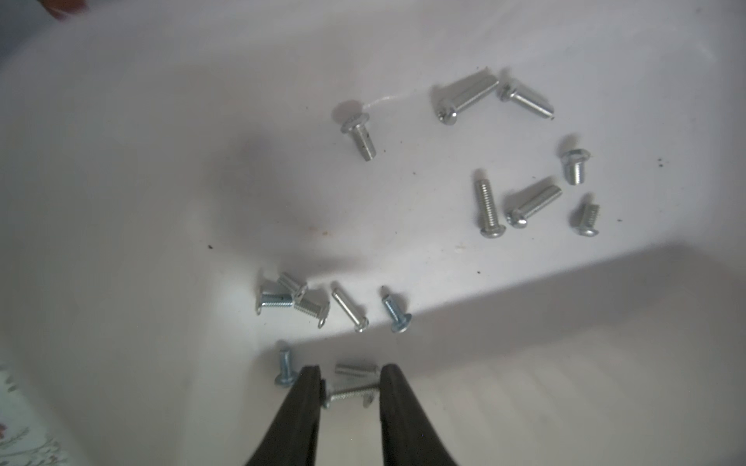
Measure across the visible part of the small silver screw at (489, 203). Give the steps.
Actual size ≈ 2.2 cm
Opposite edges: (487, 180), (494, 238)
Size in the image = √((494 − 487)² + (238 − 180)²) = 58 px
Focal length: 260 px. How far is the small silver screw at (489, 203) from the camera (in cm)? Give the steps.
Depth = focal length × actual size / size in the image = 260 × 2.2 / 58 = 9.9 cm
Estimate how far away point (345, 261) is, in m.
0.112
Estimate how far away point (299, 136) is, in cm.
9.5
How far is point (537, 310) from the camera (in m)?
0.121
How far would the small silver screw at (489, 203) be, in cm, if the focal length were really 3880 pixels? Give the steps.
Depth = focal length × actual size / size in the image = 3880 × 2.2 / 58 = 147.2 cm
